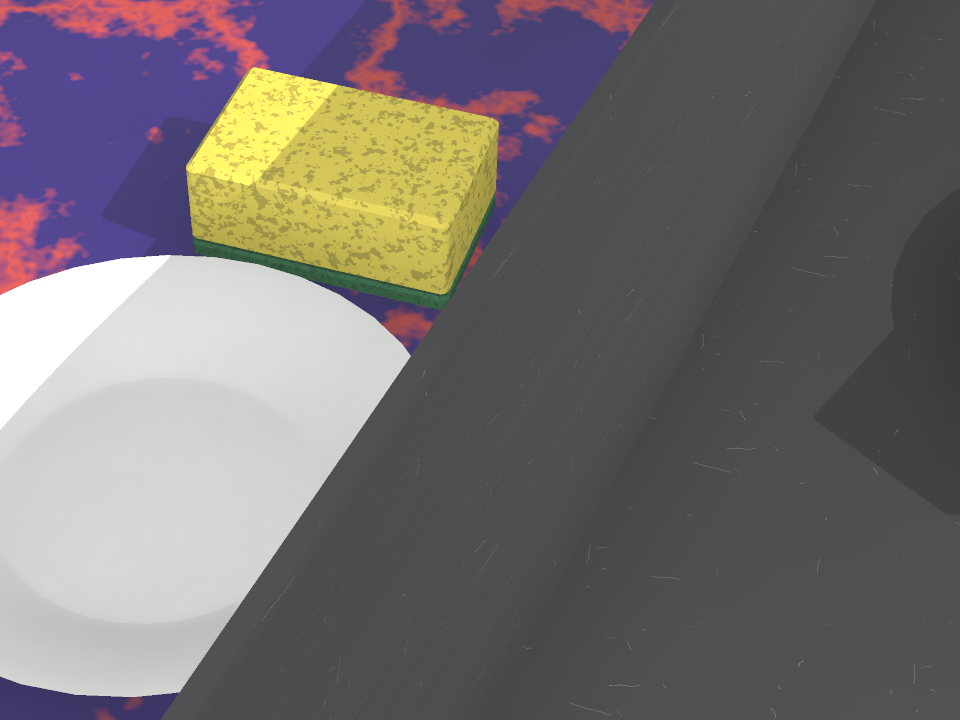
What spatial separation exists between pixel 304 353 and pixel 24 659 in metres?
0.136

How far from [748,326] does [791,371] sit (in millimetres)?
23

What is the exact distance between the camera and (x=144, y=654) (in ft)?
1.692

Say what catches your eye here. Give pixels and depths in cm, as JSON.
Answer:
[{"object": "sponge", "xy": [344, 187], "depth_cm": 61.2}]

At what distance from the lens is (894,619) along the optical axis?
54.3cm

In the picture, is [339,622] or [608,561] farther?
[608,561]

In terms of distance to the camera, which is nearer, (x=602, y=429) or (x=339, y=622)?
(x=339, y=622)

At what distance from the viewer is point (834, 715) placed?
520mm

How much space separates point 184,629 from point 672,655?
0.435ft

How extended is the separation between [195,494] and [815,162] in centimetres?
25.5

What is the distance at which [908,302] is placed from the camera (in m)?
0.634

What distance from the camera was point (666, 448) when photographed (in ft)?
1.921

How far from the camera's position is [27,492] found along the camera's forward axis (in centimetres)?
56.4

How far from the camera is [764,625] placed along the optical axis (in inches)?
21.27

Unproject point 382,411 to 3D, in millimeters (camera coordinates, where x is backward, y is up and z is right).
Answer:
(-364, -10, -18)

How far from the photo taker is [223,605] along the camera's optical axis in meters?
0.538

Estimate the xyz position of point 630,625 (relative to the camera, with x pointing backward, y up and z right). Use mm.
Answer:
(-539, -73, 41)

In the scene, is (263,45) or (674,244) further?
(263,45)
